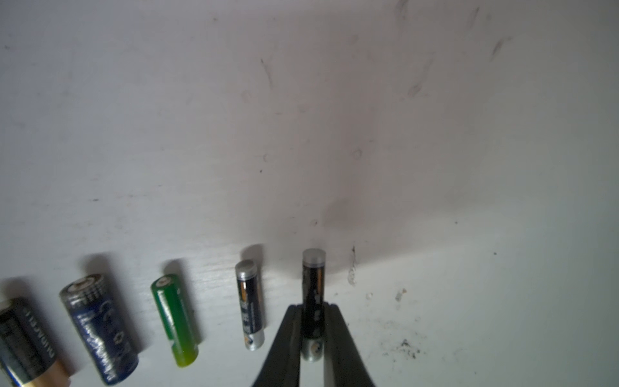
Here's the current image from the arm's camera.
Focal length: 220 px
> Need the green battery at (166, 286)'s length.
4.4 cm
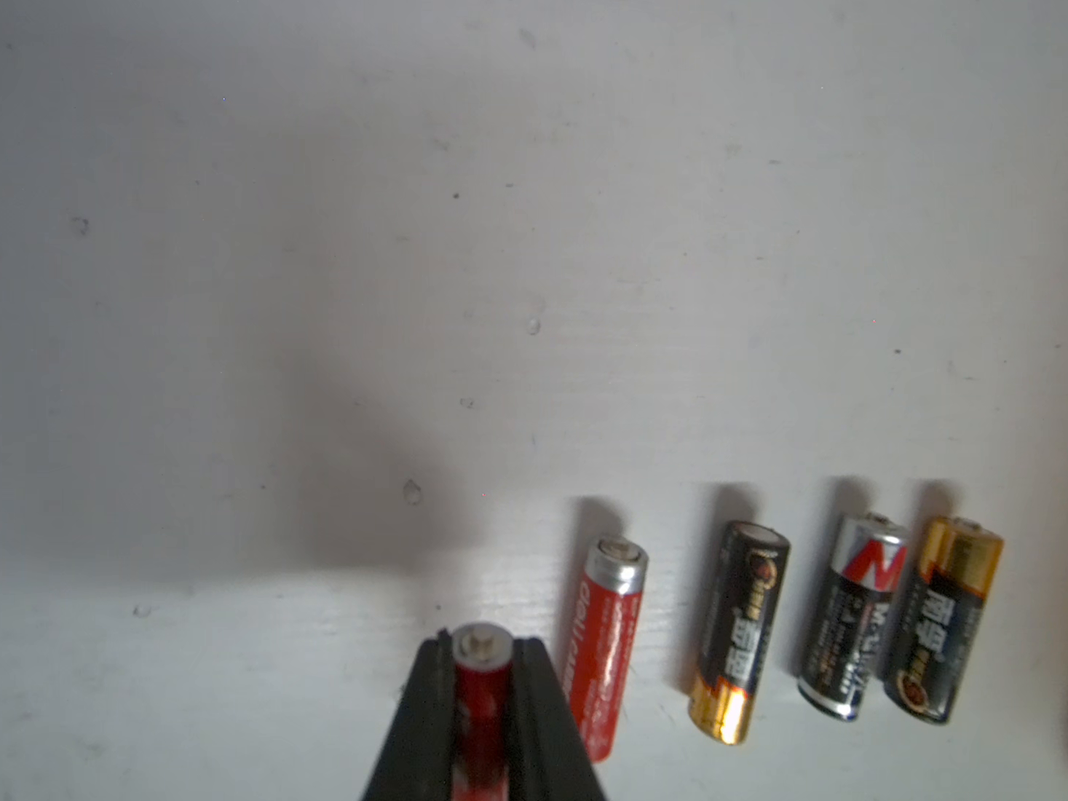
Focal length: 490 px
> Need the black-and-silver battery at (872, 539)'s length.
5.0 cm
